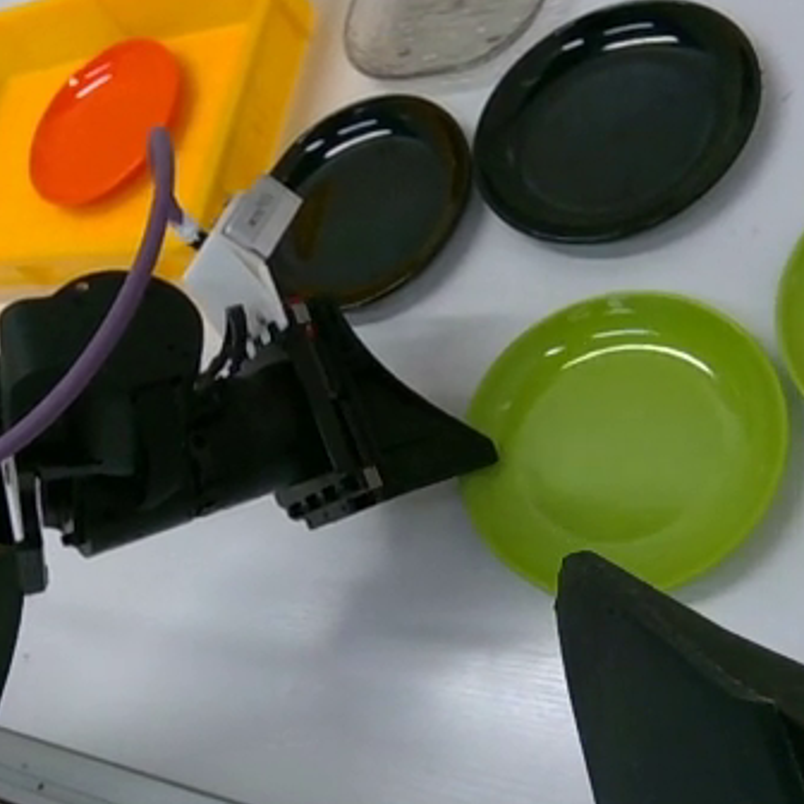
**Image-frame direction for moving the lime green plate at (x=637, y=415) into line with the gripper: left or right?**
left

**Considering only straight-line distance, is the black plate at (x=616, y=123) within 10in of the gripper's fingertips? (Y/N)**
N

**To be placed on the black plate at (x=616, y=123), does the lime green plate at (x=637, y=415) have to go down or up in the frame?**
up

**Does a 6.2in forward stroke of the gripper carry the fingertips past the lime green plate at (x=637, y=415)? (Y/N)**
N

